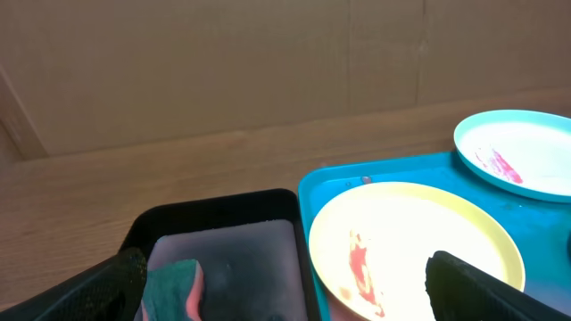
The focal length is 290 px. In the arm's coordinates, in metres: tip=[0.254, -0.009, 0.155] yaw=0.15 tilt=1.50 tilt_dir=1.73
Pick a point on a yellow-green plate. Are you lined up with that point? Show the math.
Yellow-green plate: pixel (410, 245)
Going straight down, the gripper lands: below the picture
Error right in the picture ≈ 0.112 m
Error up in the picture ≈ 0.150 m
Picture right, in the arm's axes = (cos(yaw), sin(yaw)) = (cos(0.15), sin(0.15)) = (0.989, 0.149)
Picture up, in the arm's axes = (-sin(yaw), cos(yaw)) = (-0.149, 0.989)
Move = error right * picture right + error up * picture up = 0.112 * (0.989, 0.149) + 0.150 * (-0.149, 0.989) = (0.088, 0.165) m
Goal = tip + move = (0.254, -0.009) + (0.088, 0.165) = (0.342, 0.156) m
Length of the move = sqrt(0.088^2 + 0.165^2) = 0.187 m
Lined up (within 0.02 m)? 0.187 >= 0.02, so no
